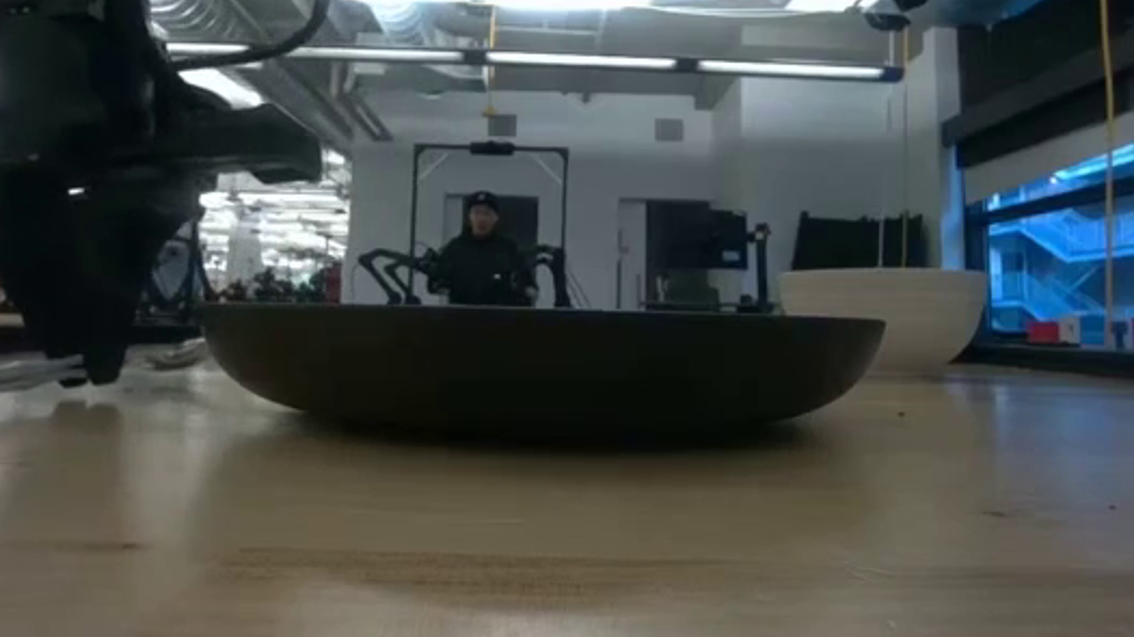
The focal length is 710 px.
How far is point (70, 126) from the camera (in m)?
0.258
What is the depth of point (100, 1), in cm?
27.0
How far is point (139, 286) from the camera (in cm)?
28.9
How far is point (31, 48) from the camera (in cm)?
25.9
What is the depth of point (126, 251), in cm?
28.4
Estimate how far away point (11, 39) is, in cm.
25.9
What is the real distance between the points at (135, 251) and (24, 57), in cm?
8.1
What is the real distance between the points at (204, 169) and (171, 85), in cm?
8.4
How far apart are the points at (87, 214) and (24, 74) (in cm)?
5.7
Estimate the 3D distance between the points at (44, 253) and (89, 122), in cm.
5.7
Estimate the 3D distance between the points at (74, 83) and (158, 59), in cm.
5.2
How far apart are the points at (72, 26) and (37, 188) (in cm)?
6.5
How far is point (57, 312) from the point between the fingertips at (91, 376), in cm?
2.9
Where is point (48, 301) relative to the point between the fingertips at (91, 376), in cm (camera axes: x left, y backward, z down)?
0.8, 1.2, -3.1
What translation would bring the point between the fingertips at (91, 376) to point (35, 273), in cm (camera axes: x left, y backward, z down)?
1.1, 1.5, -4.2
